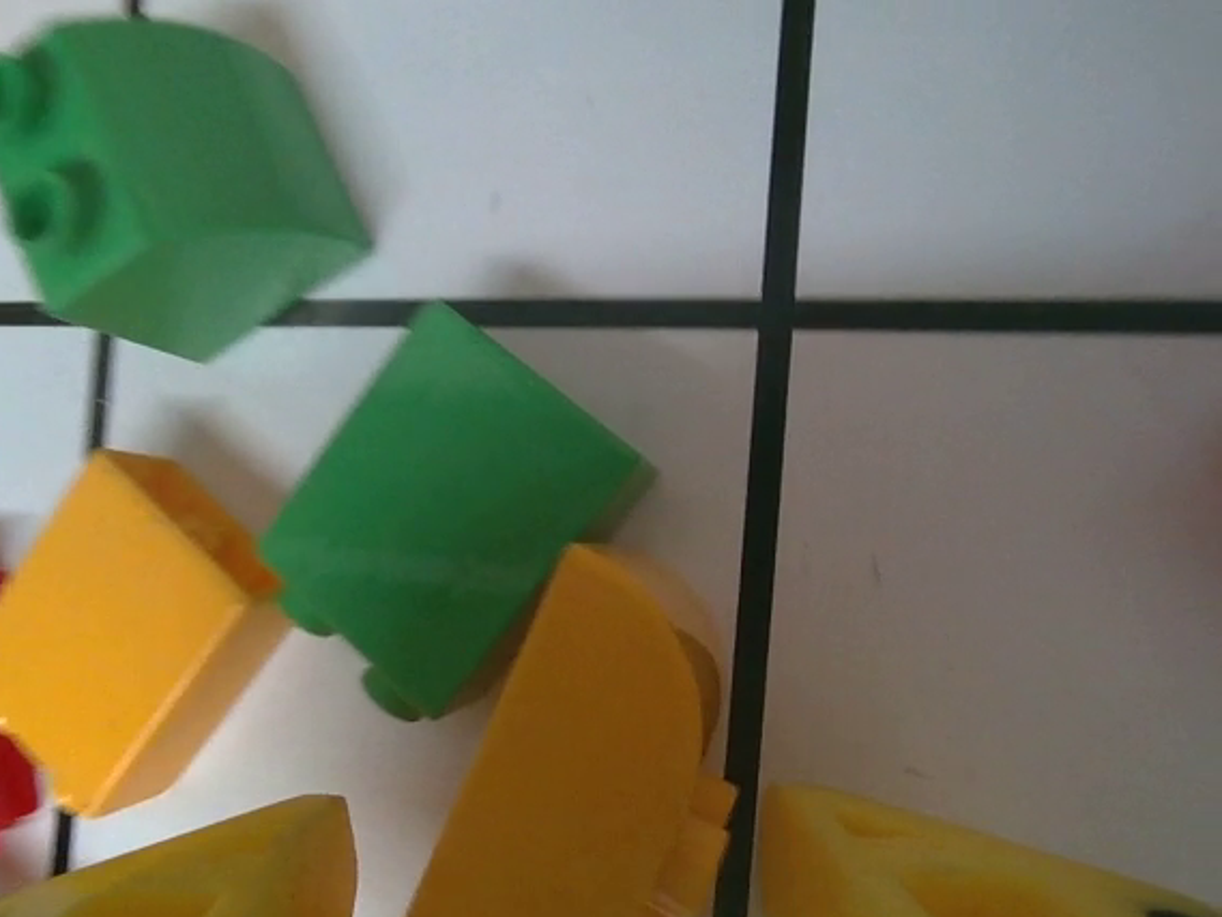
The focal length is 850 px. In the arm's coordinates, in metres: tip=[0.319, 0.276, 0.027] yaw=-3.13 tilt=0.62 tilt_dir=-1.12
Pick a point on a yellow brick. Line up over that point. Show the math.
Yellow brick: pixel (568, 729)
Where the gripper would land: (552, 837)
Gap right in the image ≈ 0.006 m
Gap up in the image ≈ 0.014 m
Image right, in the arm's axes = (cos(yaw), sin(yaw)) = (cos(-3.13), sin(-3.13)) = (-1.000, -0.012)
Image up, in the arm's axes = (-sin(yaw), cos(yaw)) = (0.012, -1.000)
Move = gap right × image right + gap up × image up = 0.006 × (-1.000, -0.012) + 0.014 × (0.012, -1.000) = (-0.006, -0.014) m
New position = tip + move = (0.319, 0.276) + (-0.006, -0.014) = (0.313, 0.262) m
Length of the move = √((-0.006)² + (-0.014)²) = 0.015 m
Already lined up (within 0.02 m)? 0.015 < 0.02, so yes
